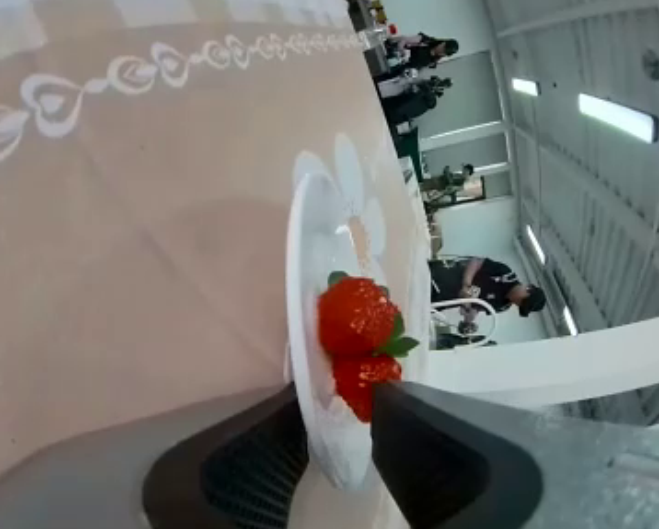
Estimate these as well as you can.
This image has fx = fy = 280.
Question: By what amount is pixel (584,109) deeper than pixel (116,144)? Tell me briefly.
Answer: Around 1.818 metres deeper.

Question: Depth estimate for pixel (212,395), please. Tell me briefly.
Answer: Estimated at 0.093 metres.

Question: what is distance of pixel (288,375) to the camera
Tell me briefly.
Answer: That's 0.133 metres.

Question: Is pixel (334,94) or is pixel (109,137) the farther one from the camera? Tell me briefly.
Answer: That's pixel (334,94).

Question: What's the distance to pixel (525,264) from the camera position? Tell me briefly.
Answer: I'd say 4.249 metres.

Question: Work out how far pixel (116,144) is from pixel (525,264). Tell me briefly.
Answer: Close to 5.453 metres.

